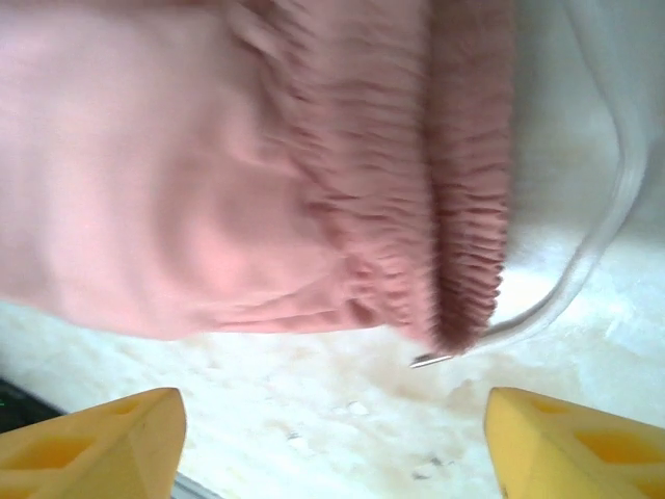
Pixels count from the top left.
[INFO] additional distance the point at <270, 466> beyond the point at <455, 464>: 7.6 cm
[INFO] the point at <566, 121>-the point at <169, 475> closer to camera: the point at <169, 475>
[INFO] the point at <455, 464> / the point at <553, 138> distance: 14.1 cm
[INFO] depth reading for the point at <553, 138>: 11.2 cm
